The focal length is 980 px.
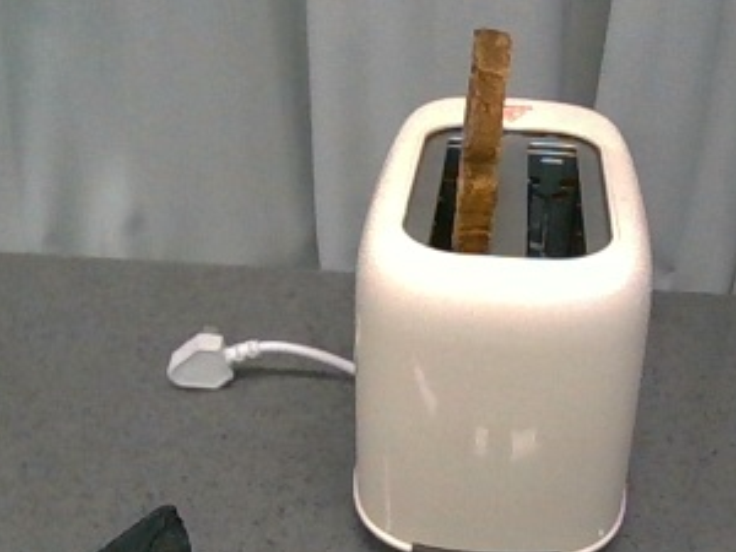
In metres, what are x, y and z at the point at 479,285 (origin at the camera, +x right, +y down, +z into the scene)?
(0.045, 0.004, 0.388)

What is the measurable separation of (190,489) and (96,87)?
1.044 feet

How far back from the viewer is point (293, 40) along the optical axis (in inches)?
26.79

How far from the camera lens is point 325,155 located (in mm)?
696

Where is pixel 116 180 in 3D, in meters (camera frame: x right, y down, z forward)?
(-0.178, -0.067, 0.743)

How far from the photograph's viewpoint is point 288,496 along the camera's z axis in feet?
1.69

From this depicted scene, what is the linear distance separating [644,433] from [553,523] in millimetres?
143

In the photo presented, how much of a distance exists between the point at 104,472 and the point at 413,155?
0.24 meters

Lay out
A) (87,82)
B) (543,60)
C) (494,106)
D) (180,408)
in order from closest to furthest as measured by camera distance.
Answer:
(494,106) → (180,408) → (543,60) → (87,82)

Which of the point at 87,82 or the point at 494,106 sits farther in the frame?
the point at 87,82

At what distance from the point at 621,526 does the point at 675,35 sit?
0.32m

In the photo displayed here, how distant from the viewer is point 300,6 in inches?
26.27

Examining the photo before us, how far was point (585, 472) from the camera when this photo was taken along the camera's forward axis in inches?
16.69

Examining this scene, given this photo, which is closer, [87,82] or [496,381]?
[496,381]

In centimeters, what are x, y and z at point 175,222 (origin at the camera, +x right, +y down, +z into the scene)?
(-13.8, -3.8, 74.6)

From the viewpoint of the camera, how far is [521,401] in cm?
40.2

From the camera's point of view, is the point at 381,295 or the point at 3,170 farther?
the point at 3,170

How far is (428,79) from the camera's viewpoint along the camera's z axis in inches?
25.90

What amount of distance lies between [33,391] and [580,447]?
0.35 meters

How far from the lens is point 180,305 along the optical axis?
69.5 centimetres

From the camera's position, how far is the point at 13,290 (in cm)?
71.9

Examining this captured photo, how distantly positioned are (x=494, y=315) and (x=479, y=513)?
102 millimetres

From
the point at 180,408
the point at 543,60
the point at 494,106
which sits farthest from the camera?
the point at 543,60
